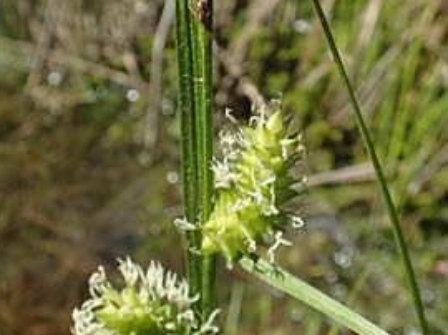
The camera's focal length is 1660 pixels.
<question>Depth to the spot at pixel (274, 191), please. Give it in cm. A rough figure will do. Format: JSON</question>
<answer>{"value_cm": 16}</answer>
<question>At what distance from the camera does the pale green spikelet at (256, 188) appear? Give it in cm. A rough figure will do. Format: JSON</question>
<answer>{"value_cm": 16}</answer>
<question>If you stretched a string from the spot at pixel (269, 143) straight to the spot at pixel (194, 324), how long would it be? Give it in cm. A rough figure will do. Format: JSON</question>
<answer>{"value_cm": 2}</answer>
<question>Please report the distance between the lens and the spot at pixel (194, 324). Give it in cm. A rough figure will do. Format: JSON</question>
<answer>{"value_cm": 17}</answer>
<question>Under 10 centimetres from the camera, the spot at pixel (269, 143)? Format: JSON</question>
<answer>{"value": false}</answer>
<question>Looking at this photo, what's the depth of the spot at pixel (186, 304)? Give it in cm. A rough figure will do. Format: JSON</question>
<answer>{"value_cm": 17}</answer>
